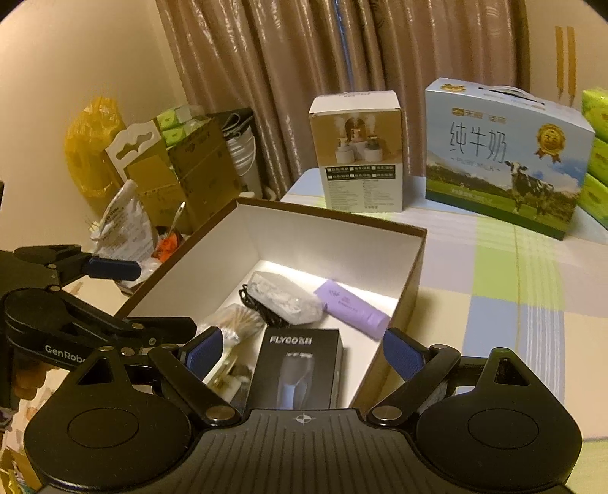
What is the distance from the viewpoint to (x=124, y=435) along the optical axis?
1.64 inches

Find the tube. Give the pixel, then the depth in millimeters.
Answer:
(353, 308), 306 millimeters

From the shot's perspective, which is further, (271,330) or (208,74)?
(208,74)

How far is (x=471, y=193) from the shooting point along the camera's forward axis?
392 mm

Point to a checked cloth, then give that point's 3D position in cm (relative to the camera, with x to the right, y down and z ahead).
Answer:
[513, 288], at (27.1, 3.4, 29.5)

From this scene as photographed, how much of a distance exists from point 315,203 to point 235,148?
0.909 metres

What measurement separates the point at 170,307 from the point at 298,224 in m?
0.179

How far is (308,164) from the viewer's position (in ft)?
4.913

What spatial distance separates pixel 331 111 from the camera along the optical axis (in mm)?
352

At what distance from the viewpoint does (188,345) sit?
0.104m

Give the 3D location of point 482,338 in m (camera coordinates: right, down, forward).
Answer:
(0.200, 0.085, 0.266)

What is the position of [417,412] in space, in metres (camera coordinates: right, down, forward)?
(0.028, 0.037, 0.059)

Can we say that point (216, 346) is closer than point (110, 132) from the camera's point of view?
Yes

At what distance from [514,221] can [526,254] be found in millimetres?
70

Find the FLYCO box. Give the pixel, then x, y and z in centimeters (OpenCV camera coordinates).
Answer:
(296, 368), at (-0.7, 9.6, 24.7)

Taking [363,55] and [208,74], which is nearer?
[363,55]

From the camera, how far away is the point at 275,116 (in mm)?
1320

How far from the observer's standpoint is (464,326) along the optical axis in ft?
0.927

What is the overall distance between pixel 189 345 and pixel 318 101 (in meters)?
0.405

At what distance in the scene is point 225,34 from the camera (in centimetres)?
105.5
